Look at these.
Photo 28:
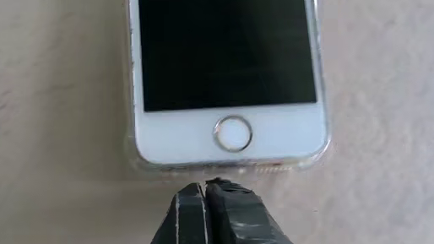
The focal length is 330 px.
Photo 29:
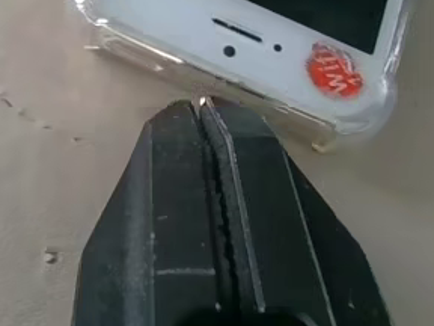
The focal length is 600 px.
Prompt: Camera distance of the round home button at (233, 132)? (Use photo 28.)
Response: 96 mm

